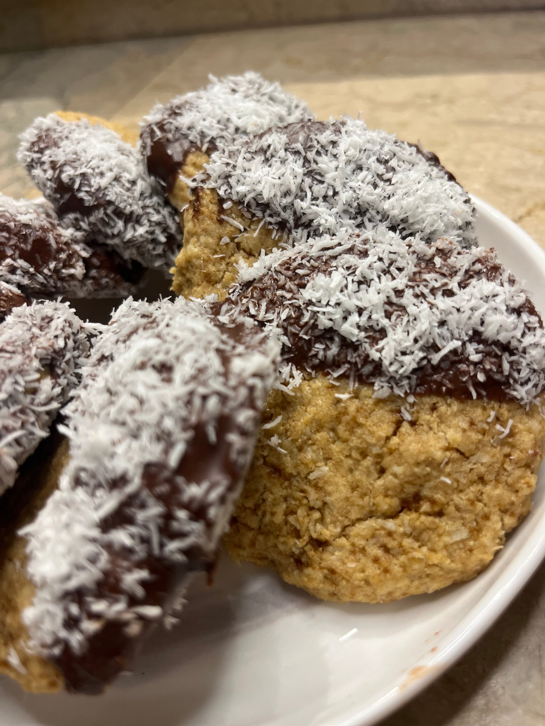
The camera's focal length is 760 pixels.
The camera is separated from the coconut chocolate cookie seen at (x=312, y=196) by 0.148 m.
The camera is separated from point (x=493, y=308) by 0.126 m.
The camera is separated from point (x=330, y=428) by 0.128 m.
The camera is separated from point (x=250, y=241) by 0.152 m.
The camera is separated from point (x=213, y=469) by 0.101 m.
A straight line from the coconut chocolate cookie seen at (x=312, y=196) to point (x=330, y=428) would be 0.048 m long.
